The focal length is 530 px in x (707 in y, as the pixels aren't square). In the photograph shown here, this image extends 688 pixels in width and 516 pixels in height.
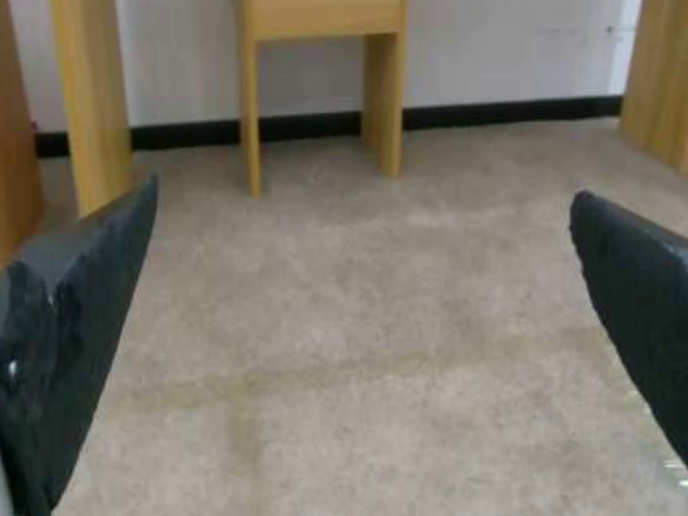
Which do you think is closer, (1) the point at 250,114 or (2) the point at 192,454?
(2) the point at 192,454

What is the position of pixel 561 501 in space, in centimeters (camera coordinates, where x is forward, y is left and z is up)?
(65.0, -25.5, -21.3)

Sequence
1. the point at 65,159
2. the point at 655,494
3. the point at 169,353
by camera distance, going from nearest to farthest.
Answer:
the point at 655,494 → the point at 169,353 → the point at 65,159

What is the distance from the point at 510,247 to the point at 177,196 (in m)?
0.695

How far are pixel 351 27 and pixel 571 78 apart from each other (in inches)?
30.22

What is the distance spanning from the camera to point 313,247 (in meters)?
1.015

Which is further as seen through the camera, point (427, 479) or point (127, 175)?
point (127, 175)

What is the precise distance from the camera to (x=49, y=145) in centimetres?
126.4

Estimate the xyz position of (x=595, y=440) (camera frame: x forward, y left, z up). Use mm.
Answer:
(714, -325, -176)

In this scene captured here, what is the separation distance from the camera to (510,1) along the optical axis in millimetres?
1401

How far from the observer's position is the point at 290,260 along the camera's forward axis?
98.4cm

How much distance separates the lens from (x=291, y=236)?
1.038m

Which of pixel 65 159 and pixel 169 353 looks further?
pixel 65 159

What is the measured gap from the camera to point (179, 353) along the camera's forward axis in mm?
802

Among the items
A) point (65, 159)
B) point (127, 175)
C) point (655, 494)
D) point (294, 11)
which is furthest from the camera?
point (65, 159)

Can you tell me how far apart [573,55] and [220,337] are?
1185 mm

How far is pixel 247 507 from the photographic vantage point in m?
0.628

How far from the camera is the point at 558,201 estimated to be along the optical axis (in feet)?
3.848

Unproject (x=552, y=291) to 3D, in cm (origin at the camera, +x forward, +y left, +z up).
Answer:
(93.8, -36.0, -4.2)

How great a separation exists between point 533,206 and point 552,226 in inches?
2.70

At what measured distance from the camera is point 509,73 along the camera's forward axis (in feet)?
4.820

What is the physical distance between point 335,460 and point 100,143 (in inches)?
23.40

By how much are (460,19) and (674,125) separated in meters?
0.557
